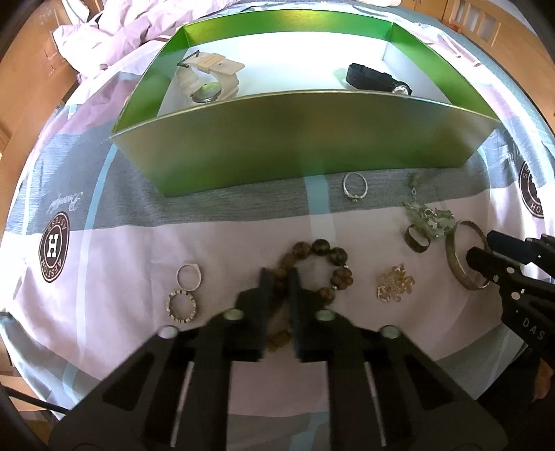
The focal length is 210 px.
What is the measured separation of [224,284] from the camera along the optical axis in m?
0.123

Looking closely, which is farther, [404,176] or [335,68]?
[335,68]

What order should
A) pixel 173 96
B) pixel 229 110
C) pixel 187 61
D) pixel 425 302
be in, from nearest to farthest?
1. pixel 229 110
2. pixel 425 302
3. pixel 187 61
4. pixel 173 96

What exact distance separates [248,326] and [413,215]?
0.438 feet

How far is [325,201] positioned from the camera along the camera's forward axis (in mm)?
141

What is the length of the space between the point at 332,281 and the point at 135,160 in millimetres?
137

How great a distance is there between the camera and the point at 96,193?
154 mm

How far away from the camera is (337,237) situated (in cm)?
13.2

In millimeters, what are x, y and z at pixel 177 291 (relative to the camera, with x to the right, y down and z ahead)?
(-65, 45, 122)

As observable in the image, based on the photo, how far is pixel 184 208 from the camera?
0.467 ft

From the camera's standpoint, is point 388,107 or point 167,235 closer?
point 388,107

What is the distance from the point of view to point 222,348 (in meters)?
0.062

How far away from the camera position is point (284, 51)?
21.1 centimetres

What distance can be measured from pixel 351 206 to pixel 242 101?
0.317 feet

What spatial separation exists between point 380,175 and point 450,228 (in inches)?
2.81

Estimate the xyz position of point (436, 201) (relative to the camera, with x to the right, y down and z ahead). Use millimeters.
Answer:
(129, -16, 138)

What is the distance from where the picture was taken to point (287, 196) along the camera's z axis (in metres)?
0.143

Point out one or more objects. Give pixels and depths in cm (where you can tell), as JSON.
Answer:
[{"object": "silver ring", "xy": [353, 185]}, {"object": "green box", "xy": [305, 146], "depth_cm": 11.7}, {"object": "brown bead bracelet", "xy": [322, 253]}, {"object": "bangle", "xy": [465, 256]}, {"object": "cream watch", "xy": [207, 80]}, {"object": "black watch", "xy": [377, 78], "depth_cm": 16.2}]
